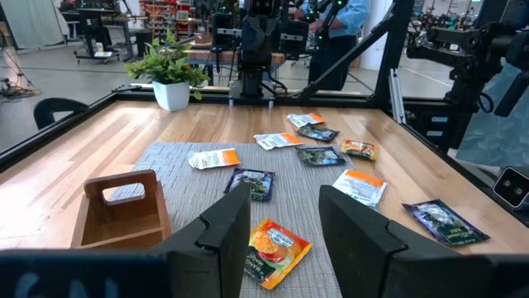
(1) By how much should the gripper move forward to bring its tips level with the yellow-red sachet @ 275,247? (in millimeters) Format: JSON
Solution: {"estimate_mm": 136}
